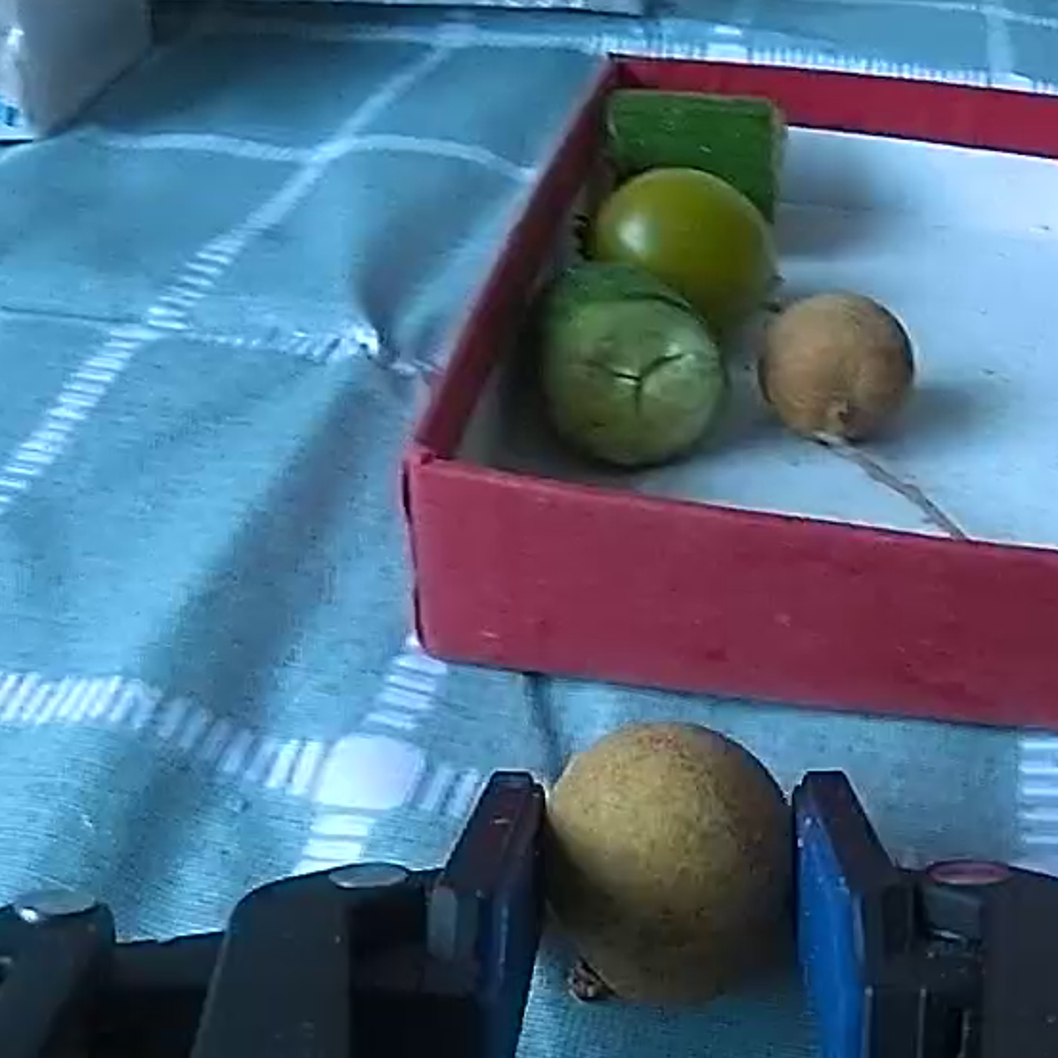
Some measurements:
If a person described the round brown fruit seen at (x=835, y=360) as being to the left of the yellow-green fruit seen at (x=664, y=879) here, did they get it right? no
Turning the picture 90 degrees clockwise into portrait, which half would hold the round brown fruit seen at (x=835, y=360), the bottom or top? bottom
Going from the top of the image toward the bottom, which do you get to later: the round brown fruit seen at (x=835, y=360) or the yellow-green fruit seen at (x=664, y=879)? the yellow-green fruit
